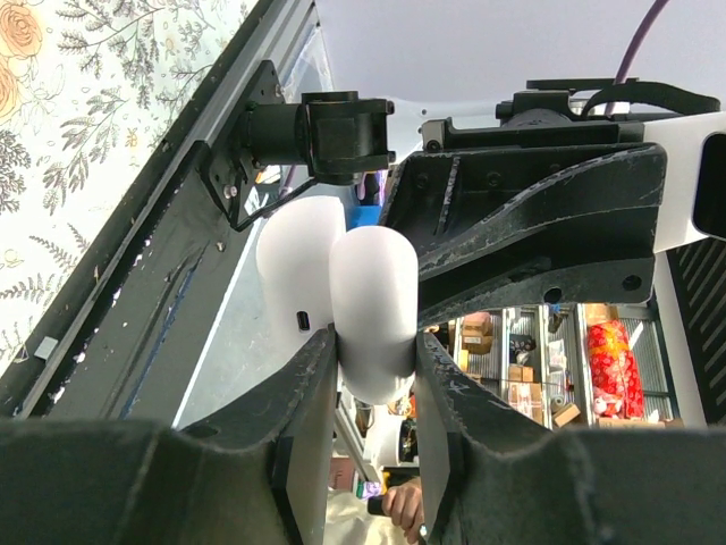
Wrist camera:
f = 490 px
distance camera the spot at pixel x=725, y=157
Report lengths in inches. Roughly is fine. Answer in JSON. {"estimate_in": 7}
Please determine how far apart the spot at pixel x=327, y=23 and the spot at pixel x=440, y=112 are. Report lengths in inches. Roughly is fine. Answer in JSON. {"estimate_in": 9}
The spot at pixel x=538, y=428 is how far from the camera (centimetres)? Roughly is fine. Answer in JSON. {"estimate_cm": 7}
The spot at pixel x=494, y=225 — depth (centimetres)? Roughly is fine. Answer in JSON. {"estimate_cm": 17}
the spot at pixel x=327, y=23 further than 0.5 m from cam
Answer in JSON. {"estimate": true}
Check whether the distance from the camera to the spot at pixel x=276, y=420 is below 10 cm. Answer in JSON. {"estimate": true}
